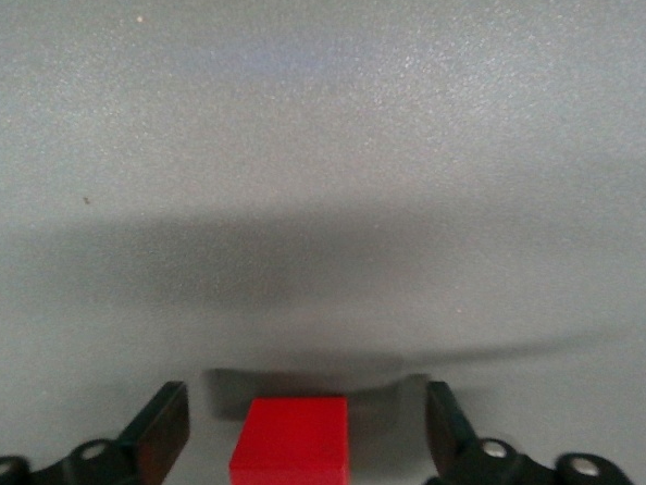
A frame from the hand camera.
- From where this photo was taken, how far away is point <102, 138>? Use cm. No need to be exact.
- In camera coordinates, point <102, 138> has a depth of 14 cm.
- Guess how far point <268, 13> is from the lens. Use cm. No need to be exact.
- Looking through the camera, point <268, 13> is about 13 cm away.
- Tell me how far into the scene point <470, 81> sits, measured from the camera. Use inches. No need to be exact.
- Relative to the camera, point <470, 81> sits at a depth of 5 in.
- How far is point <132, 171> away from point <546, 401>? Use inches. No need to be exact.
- From point <132, 171> to point <546, 401> it is 7 in.
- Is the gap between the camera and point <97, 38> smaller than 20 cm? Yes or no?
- Yes.
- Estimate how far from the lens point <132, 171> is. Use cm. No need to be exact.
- Point <132, 171> appears at a camera distance of 14 cm.
